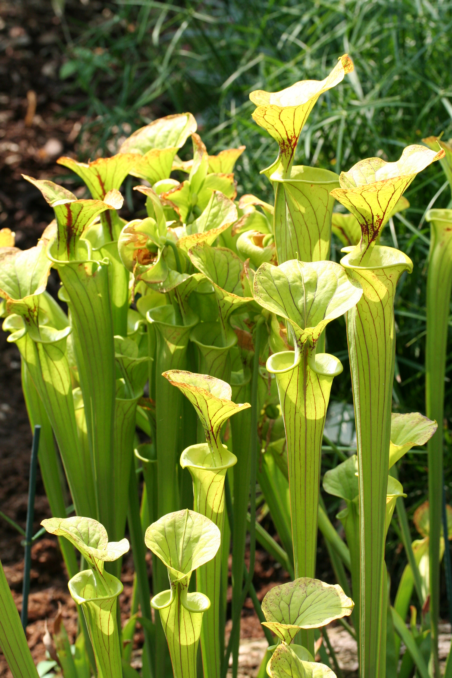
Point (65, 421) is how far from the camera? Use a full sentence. The estimated depth of point (65, 421) from the camera is 0.974 meters.
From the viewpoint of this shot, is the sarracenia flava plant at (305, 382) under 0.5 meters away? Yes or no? no
